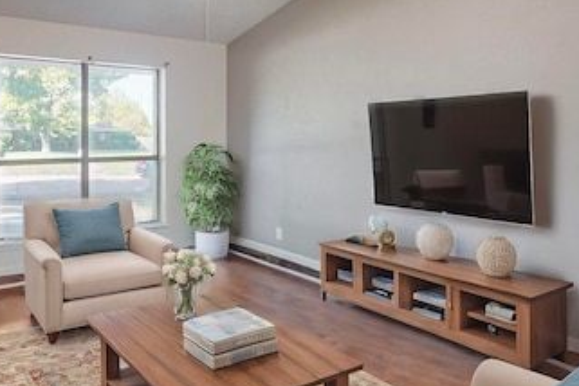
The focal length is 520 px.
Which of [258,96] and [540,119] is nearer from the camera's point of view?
[540,119]

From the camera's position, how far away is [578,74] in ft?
11.1

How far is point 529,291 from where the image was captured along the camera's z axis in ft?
10.8

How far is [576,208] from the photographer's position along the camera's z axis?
349 cm

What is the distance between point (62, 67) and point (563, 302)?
450cm

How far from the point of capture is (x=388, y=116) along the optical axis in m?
4.21

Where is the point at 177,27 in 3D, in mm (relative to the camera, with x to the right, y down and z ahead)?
(-1200, -1768, 5240)

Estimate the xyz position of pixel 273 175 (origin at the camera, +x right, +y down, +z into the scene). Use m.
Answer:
(-0.20, -0.20, 5.57)

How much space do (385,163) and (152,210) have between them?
2.71 m

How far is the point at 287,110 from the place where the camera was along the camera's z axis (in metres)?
5.29

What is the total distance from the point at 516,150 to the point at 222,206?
3.04 meters

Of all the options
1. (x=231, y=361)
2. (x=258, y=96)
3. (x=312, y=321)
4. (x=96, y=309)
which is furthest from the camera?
(x=258, y=96)

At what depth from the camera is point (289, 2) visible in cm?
510

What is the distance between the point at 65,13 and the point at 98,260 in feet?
7.99

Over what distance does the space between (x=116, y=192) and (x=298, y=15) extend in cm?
265

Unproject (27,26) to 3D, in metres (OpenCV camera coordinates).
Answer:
(-2.47, -1.57, 4.42)

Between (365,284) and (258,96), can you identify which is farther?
(258,96)

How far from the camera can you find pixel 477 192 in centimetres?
378

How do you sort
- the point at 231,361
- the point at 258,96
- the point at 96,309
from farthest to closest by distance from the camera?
1. the point at 258,96
2. the point at 96,309
3. the point at 231,361

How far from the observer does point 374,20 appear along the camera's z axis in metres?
4.40

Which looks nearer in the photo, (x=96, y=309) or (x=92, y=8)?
(x=96, y=309)

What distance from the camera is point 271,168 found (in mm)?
5584

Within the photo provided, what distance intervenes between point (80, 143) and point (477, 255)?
3694 millimetres
